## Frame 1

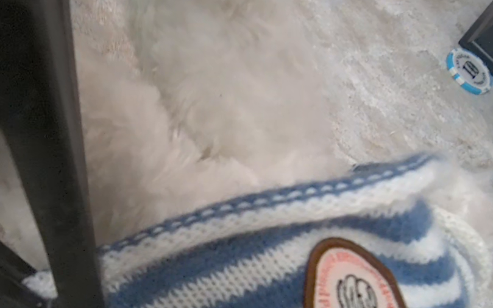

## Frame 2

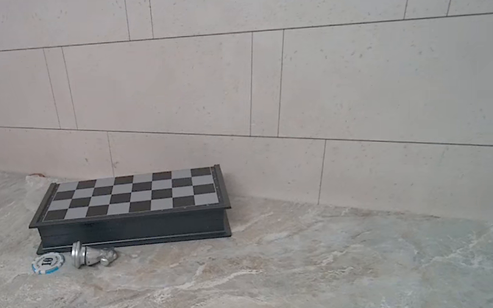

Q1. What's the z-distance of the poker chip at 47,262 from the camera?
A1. About 44.9 cm.

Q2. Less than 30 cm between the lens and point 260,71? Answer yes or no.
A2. No.

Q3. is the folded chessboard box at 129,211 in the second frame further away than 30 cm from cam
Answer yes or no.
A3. Yes.

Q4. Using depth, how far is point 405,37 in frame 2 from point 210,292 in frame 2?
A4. About 33.2 cm.

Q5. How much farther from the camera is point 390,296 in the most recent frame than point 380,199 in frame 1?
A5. 29.6 cm.

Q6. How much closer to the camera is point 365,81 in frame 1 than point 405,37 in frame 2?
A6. 20.1 cm.

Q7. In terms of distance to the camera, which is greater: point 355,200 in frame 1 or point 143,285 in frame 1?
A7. Point 355,200 in frame 1.

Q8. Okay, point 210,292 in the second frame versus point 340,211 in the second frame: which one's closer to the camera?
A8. Point 210,292 in the second frame.

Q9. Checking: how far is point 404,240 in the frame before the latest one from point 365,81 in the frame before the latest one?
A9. About 22.1 cm.

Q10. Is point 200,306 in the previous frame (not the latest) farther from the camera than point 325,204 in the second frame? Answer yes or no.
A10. No.

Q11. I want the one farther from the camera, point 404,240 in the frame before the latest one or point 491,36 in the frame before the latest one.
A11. Point 491,36 in the frame before the latest one.

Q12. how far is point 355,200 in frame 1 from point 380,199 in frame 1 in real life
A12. About 0.8 cm.

